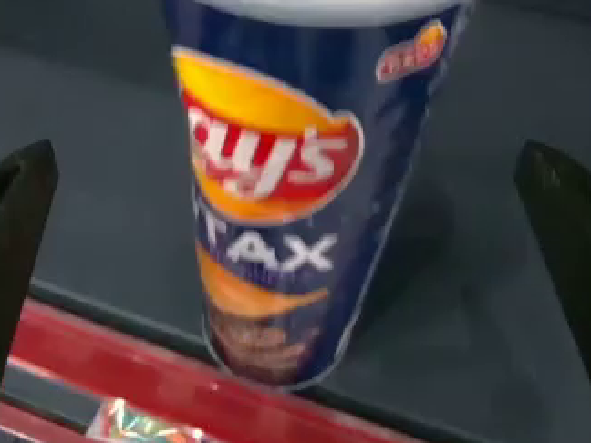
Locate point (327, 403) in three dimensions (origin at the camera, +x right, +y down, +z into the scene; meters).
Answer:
(0.013, 0.076, 0.258)

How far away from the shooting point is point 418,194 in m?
0.32

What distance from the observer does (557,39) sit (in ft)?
1.30

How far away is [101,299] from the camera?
0.27 metres

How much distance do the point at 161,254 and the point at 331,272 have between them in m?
0.14

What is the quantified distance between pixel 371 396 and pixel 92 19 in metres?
0.29

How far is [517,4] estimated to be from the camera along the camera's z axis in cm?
40.6

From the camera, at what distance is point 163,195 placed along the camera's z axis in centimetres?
30.5

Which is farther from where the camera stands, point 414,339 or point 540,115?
point 540,115

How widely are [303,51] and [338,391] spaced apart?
191 millimetres

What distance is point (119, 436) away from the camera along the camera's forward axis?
637mm

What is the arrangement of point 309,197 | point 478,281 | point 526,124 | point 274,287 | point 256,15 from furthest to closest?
1. point 526,124
2. point 478,281
3. point 274,287
4. point 309,197
5. point 256,15

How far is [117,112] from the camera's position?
33.5cm

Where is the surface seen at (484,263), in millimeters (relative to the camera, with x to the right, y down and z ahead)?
(89, 19, 297)

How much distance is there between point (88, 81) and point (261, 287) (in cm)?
23.8

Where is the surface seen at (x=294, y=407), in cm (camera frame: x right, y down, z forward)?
(-0.1, 7.6, 25.3)

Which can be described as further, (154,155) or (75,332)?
(154,155)

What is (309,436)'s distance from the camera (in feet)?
0.82

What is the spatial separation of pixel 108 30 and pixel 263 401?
0.26 m

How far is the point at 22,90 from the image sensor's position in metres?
0.34

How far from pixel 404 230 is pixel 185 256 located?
0.11 metres

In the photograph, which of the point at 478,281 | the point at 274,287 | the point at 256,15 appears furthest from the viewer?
the point at 478,281
